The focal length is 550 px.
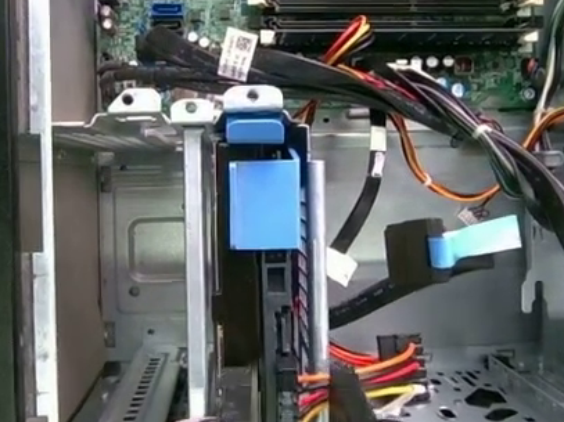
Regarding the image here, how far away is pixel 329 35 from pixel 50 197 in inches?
6.89

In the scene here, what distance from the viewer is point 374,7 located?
0.960 feet

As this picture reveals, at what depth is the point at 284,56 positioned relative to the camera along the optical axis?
0.225 meters

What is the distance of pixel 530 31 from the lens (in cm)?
28.3

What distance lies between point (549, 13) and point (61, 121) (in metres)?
0.275

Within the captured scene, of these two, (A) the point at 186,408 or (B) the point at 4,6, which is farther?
(A) the point at 186,408

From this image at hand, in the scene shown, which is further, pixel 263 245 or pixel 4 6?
pixel 263 245

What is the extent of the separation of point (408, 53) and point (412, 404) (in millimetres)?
184

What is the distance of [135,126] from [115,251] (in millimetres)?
143

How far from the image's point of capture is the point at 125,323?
12.17 inches

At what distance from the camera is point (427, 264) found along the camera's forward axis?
119 millimetres

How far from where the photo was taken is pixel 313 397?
166 millimetres

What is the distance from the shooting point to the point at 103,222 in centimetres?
30.5

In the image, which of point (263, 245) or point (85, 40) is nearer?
point (263, 245)

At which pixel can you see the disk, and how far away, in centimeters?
(265, 202), 16.1 centimeters

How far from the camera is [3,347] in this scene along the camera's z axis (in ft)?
0.459

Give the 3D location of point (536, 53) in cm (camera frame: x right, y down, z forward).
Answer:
(14.6, -9.1, 31.4)

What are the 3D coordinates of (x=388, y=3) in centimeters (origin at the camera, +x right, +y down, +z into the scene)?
(5.8, -11.3, 29.3)
